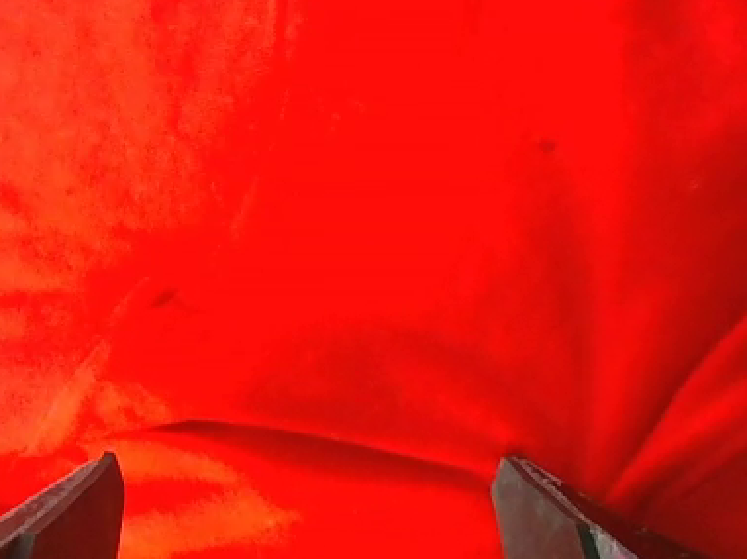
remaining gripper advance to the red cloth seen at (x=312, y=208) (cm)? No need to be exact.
5 centimeters
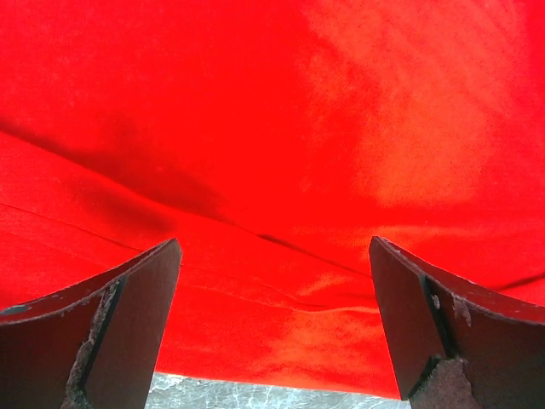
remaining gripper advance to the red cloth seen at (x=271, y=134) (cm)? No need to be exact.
7 centimeters
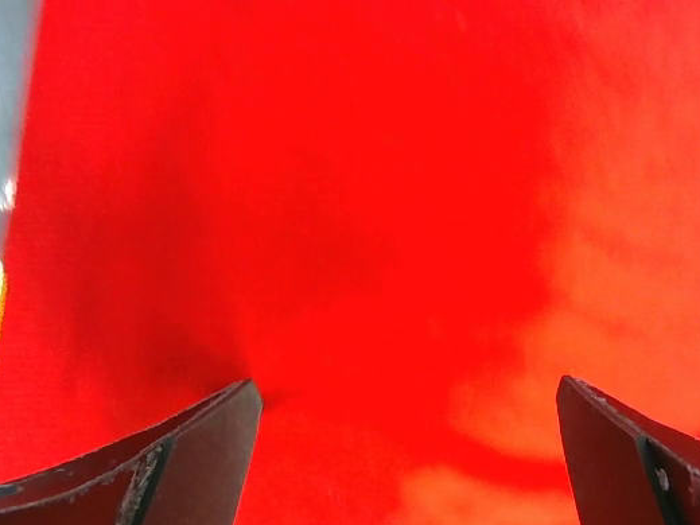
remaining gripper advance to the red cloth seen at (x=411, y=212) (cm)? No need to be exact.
5 centimeters
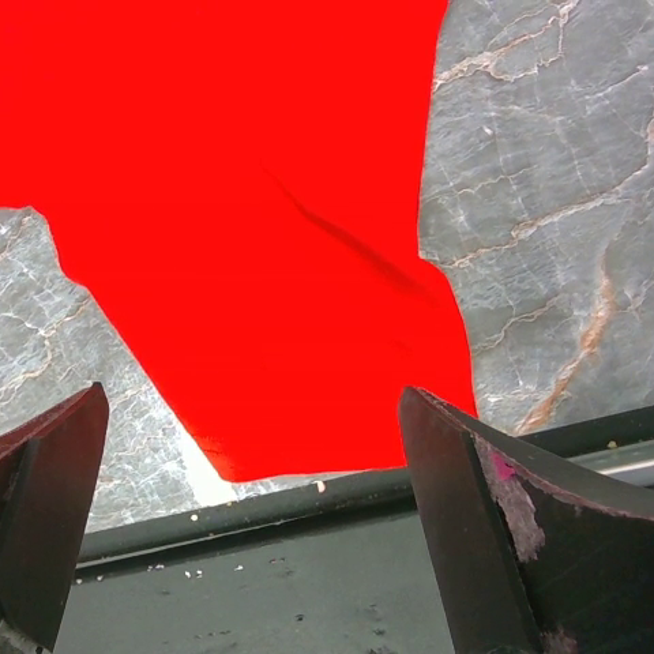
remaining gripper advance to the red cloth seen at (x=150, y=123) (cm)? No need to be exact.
14 centimeters
